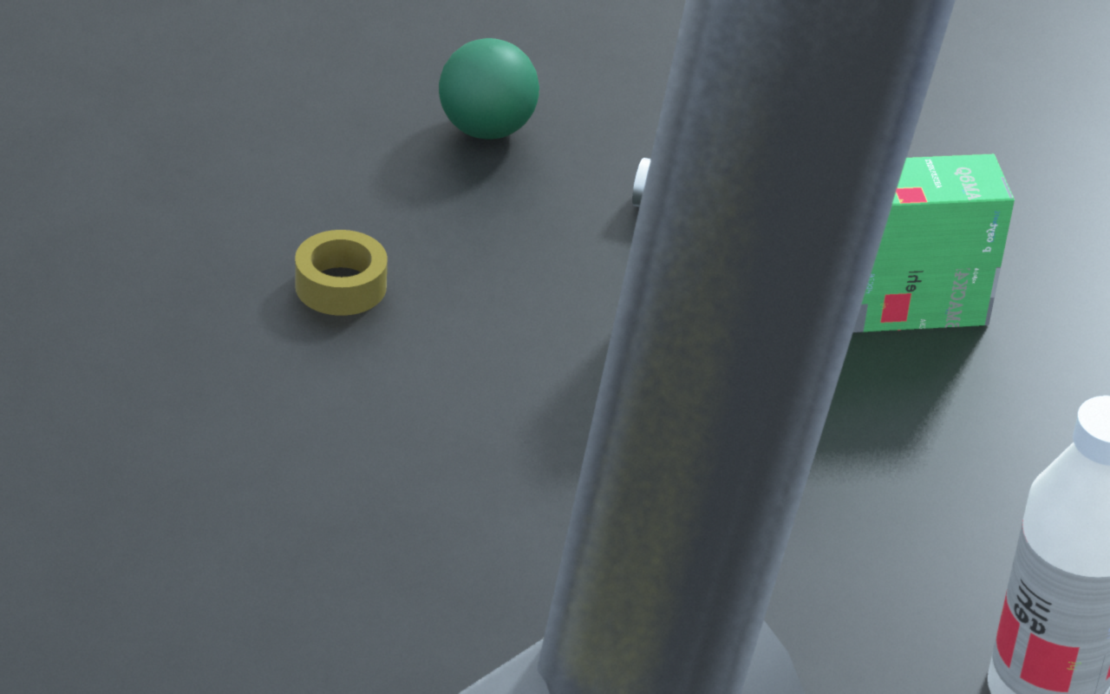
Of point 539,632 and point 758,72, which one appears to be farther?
point 539,632

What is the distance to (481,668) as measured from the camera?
4.227 ft

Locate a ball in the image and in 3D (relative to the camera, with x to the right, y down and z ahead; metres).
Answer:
(488, 88), at (-0.037, -0.143, 1.560)

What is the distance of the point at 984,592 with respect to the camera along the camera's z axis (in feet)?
4.411

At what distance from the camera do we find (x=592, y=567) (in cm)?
101.7

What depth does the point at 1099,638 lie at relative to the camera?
4.078 feet

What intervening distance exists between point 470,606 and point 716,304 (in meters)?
0.445

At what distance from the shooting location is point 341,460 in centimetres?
138.9

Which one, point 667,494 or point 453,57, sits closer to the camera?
point 667,494

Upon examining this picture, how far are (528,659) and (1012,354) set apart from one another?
0.468 m

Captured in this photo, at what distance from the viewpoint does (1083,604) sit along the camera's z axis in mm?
1226

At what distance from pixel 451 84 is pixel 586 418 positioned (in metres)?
0.245

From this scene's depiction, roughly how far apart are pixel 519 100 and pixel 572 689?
0.571 metres

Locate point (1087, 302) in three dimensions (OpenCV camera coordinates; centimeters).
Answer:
(28.7, -2.4, 151.8)

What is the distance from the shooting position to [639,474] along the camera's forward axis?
96.9 centimetres

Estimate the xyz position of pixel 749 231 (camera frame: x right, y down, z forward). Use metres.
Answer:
(0.061, -0.036, 0.878)

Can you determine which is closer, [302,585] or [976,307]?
[302,585]

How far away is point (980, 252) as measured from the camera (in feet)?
4.799
